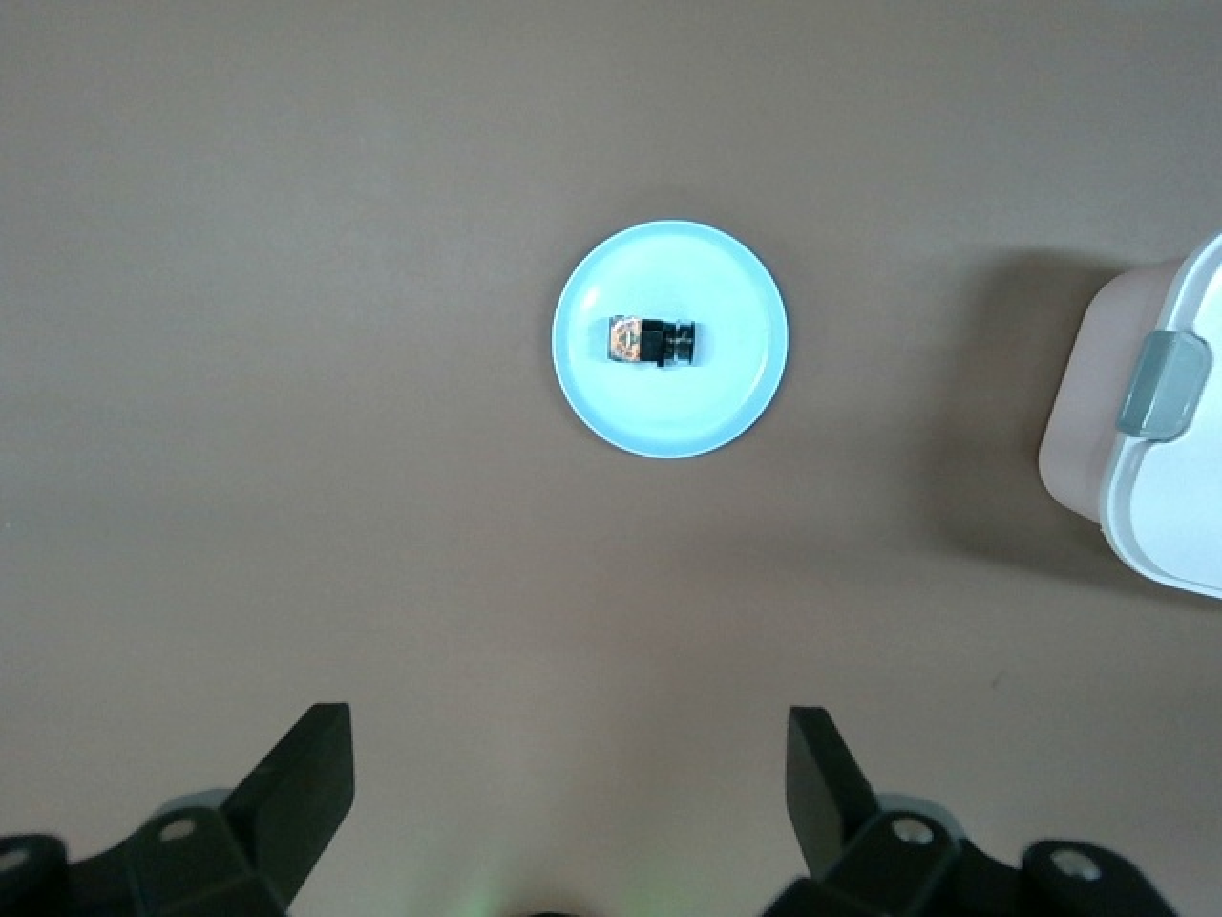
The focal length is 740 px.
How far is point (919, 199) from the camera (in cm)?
57.8
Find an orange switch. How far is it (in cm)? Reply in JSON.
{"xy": [650, 342], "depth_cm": 57.2}
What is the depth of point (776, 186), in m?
0.580
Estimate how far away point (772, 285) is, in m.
0.577
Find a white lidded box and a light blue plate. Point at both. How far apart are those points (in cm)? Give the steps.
White lidded box: at (1165, 518), depth ≈ 45.7 cm
Light blue plate: at (726, 409), depth ≈ 60.3 cm
Gap in the image plane ≈ 26.5 cm
Depth gap = 60.3 - 45.7 = 14.6 cm
Straight-line distance = √(gap in the image plane² + depth gap²) = √(26.5² + 14.6²) = 30.3 cm
